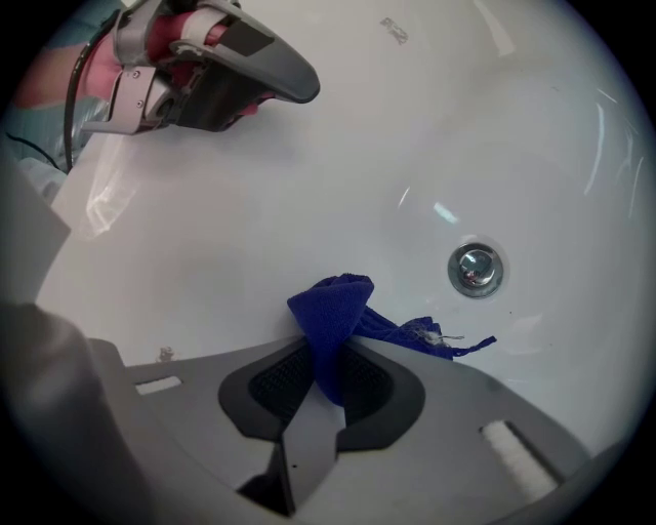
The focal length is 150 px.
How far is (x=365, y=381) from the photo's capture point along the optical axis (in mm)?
69

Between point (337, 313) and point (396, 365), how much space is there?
0.047m

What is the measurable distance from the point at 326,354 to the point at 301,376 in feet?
0.071

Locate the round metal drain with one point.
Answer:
(476,268)

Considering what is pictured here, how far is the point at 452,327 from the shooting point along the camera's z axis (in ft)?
0.481

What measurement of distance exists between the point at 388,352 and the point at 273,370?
58mm

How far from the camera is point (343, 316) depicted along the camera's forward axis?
96 mm

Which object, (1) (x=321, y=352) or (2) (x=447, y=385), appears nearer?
(2) (x=447, y=385)

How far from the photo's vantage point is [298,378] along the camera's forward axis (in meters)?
0.081

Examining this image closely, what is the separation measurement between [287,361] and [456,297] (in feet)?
0.660

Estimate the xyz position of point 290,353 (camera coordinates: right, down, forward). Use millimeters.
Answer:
(-20, 51, 76)

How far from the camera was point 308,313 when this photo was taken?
98mm

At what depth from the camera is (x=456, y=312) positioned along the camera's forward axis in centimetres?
15.1

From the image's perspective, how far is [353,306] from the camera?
0.325ft

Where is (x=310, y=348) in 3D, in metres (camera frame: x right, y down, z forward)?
(-0.012, 0.058, 0.093)

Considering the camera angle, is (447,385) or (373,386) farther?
(373,386)

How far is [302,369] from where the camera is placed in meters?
0.084

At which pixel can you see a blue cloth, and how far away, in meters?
(333, 307), 0.097 meters
